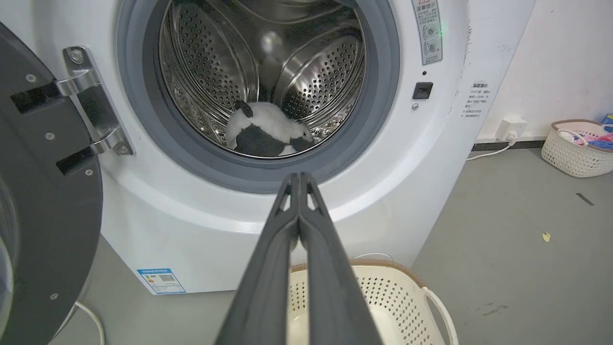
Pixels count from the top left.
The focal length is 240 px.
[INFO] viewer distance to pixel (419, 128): 33.3 centimeters
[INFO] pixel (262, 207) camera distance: 40.8 centimeters
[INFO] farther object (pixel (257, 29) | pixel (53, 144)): pixel (257, 29)
